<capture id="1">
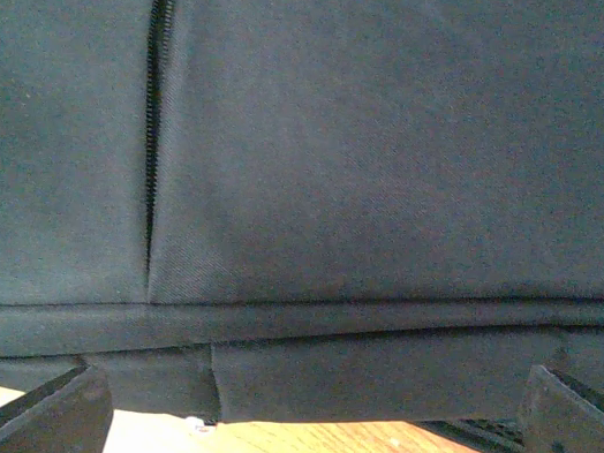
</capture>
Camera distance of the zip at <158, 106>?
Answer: 15.1 centimetres
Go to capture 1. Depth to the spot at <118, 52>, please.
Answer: 15.6 centimetres
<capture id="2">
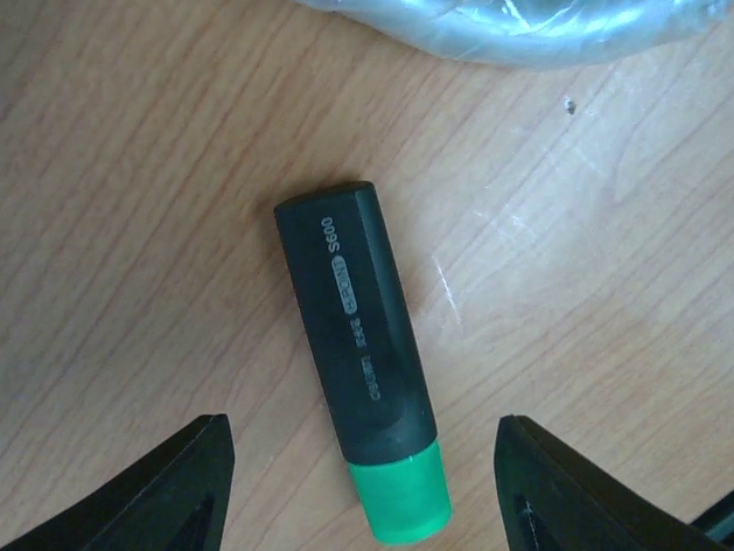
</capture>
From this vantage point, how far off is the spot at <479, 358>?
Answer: 13.2 centimetres
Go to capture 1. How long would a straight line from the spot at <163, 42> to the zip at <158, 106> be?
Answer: 2.4 centimetres
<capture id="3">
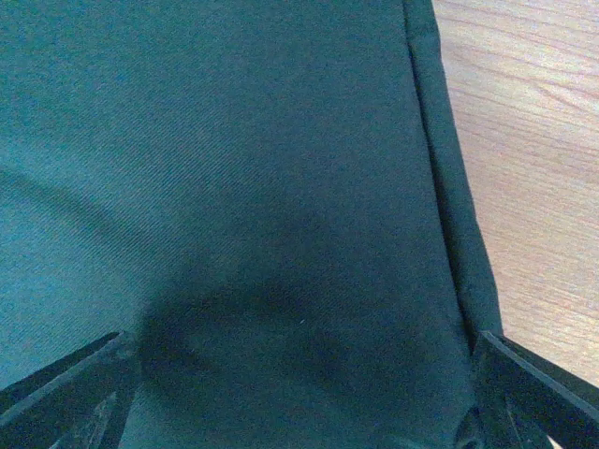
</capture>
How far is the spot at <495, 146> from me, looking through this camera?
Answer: 20.0 centimetres
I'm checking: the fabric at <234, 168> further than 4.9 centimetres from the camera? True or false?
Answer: True
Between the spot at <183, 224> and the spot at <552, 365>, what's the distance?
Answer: 9.1 centimetres
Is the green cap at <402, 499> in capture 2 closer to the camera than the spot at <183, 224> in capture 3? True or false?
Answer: False
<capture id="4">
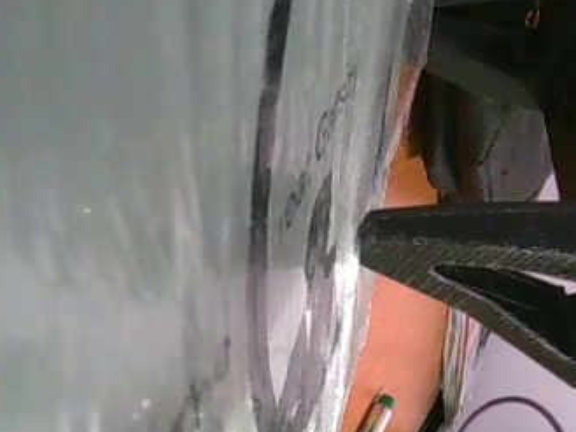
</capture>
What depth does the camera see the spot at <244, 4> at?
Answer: 8.6 centimetres
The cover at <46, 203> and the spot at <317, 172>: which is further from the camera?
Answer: The spot at <317, 172>
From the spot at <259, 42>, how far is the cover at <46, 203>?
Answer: 3.9 centimetres
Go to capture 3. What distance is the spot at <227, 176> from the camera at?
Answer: 10.2 centimetres
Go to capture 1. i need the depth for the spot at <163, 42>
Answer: 15.5 centimetres
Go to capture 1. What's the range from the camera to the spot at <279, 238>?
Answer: 14.7 centimetres
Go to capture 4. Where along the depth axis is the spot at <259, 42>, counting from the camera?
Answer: 9.2 centimetres
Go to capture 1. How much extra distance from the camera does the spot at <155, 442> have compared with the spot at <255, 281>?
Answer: 6.8 centimetres
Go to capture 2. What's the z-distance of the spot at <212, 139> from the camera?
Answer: 10.3 centimetres
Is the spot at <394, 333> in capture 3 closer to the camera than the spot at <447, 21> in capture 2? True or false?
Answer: False
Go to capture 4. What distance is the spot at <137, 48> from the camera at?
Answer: 7.0 centimetres
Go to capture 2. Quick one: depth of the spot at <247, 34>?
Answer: 9.6 centimetres
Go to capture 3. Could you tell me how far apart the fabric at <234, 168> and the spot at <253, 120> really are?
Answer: 2.0 centimetres
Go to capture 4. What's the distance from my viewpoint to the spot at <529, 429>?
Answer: 87.2 centimetres
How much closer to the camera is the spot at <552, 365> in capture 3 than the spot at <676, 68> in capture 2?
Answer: 3.5 centimetres
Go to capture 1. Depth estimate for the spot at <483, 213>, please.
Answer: 15.6 centimetres
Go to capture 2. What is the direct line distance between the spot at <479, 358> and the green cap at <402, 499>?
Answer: 4.4 centimetres
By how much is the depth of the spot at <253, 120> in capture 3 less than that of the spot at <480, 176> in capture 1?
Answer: 4.4 centimetres
